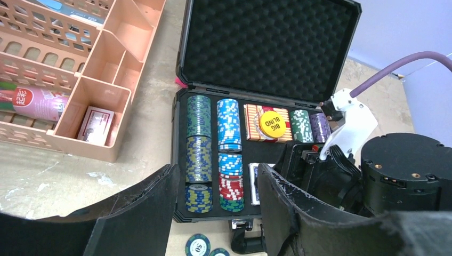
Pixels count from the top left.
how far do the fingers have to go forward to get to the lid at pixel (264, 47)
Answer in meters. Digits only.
0.317
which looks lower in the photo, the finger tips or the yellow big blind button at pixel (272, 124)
the finger tips
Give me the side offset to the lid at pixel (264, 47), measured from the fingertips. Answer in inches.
right 2.9
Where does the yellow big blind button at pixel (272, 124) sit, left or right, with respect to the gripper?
right
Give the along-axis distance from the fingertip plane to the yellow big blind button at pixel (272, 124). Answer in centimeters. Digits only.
19.3
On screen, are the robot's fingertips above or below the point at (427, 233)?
above
